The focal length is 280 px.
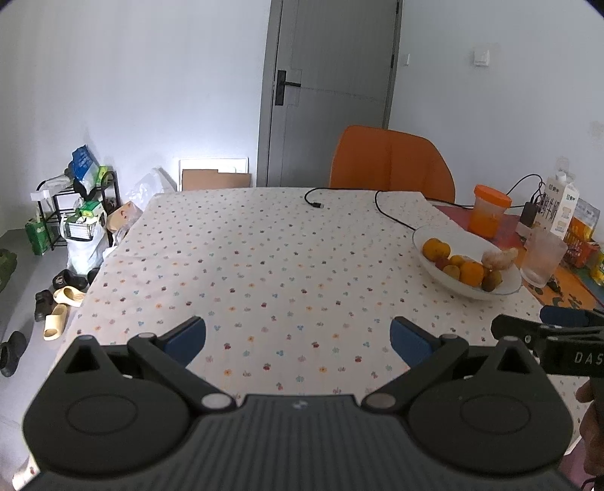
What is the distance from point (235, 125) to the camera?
1612mm

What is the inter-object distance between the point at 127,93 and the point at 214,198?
4.811 feet

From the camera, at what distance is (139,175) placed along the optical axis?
1618mm

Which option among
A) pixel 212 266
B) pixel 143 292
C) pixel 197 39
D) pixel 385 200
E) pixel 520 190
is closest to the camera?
pixel 143 292

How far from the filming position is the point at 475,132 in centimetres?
101.9

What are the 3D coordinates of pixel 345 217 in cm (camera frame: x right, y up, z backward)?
(8.8, 6.9, -55.1)

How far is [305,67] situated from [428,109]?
2.574 ft

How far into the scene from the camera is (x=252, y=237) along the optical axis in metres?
0.45

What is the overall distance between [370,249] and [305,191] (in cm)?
27.1

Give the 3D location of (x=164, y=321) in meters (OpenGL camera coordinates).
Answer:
(-0.150, -0.076, -0.277)

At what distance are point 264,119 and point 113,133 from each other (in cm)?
101.5

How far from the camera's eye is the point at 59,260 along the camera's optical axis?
54.88 inches

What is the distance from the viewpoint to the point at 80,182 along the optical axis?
4.372ft

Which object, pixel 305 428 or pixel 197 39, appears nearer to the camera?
pixel 305 428

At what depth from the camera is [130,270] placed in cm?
34.4

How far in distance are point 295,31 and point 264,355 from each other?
1806 mm

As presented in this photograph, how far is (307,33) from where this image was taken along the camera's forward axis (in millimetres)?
1356

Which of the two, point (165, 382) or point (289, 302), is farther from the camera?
point (289, 302)

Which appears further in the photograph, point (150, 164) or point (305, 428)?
point (150, 164)

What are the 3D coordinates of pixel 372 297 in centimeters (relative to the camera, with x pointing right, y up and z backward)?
(9.1, -5.8, -34.9)

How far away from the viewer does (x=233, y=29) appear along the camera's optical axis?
127.4 cm

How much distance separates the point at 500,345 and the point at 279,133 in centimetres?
179.8

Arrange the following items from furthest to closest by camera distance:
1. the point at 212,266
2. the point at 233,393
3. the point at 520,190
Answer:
the point at 520,190
the point at 212,266
the point at 233,393
